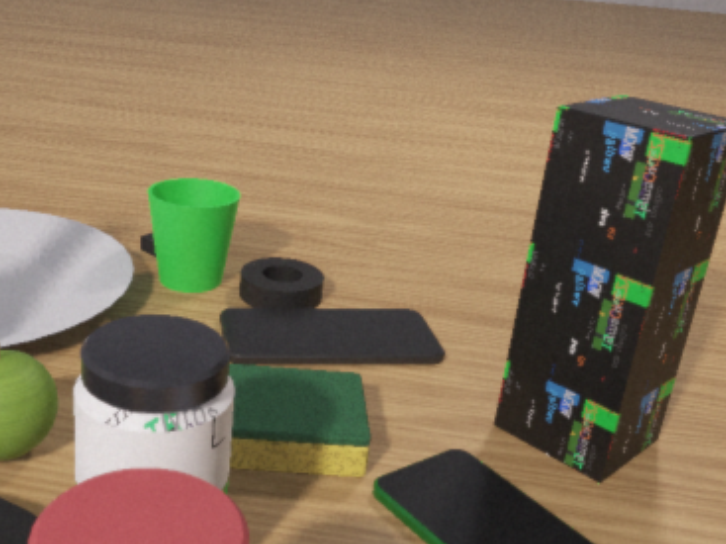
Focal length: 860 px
Question: What is the Euclidean distance between the surface at (438, 531) and the surface at (695, 521)? I need it in millimeters.
Answer: 150 millimetres

Question: Distance from camera to the surface at (582, 529): does it exceed 300 millimetres? (Y/N)
Answer: Y

Question: depth from camera for the surface at (667, 370)
I need it in millimeters.
Answer: 524 millimetres

Question: Distance of the surface at (604, 473) from camera < 800 millimetres? (Y/N)
Answer: Y

Question: Estimate depth: the surface at (695, 521). I need it in millimeters.
Answer: 487 millimetres

Question: I need to know: is the surface at (250, 479) nearer the camera than the surface at (222, 461) is? (Y/N)
Answer: N

Question: For this image, determine the depth of the surface at (438, 531). I need it in millimeters.
Answer: 437 millimetres

Question: Estimate the true distance between the surface at (250, 479) and the surface at (604, 473). I need it in millimeters.
Answer: 200 millimetres

